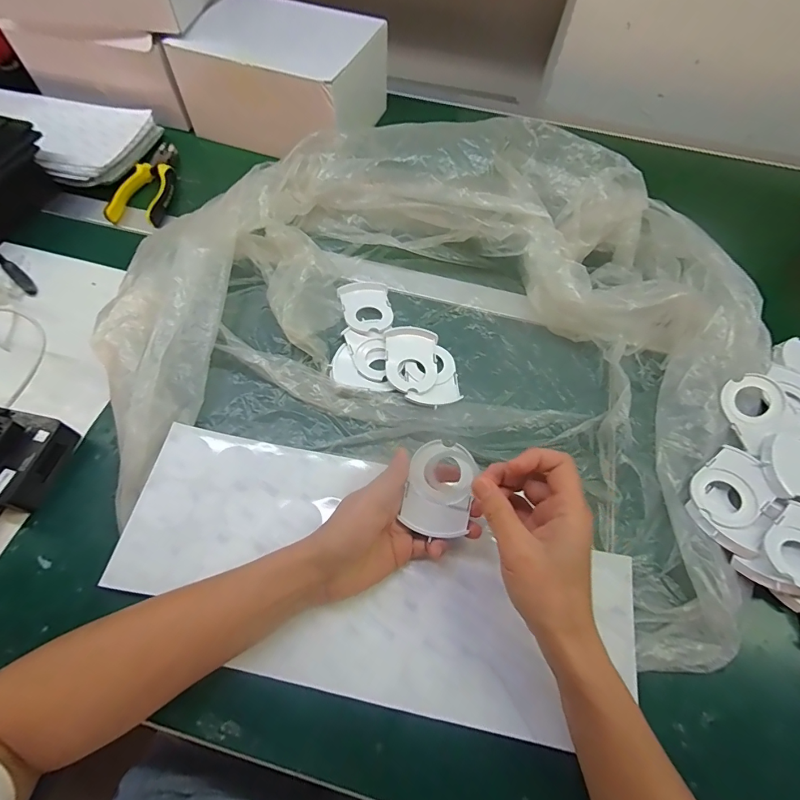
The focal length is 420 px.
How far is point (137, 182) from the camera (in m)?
0.558
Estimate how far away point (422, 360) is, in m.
0.443
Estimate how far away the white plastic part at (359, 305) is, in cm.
47.9
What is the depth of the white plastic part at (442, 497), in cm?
33.7
